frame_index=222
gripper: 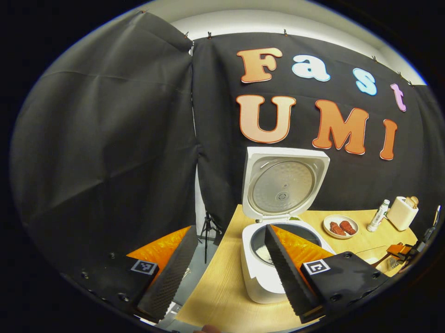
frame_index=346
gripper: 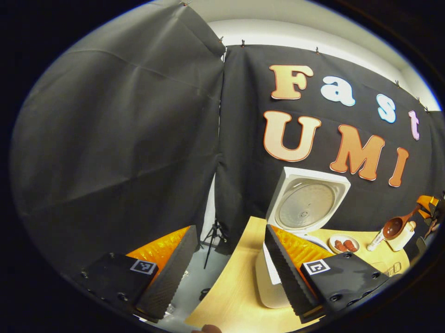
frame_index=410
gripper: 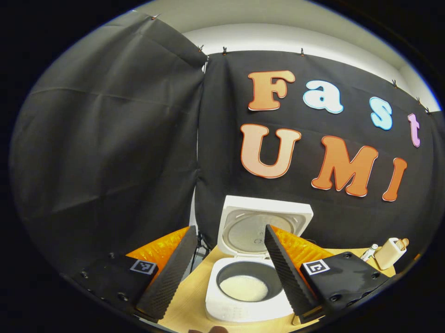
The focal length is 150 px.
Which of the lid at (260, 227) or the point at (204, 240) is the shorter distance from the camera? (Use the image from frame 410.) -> lid at (260, 227)
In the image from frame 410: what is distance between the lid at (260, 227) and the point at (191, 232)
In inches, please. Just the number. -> 10.9
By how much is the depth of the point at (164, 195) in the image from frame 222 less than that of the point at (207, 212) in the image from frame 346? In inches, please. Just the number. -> 18.1
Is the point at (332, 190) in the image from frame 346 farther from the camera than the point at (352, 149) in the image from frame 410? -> no
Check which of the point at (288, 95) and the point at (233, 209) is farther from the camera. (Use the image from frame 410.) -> point at (288, 95)
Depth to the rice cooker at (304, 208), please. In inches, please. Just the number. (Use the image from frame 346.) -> 15.1
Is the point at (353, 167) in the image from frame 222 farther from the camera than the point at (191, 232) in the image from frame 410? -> yes
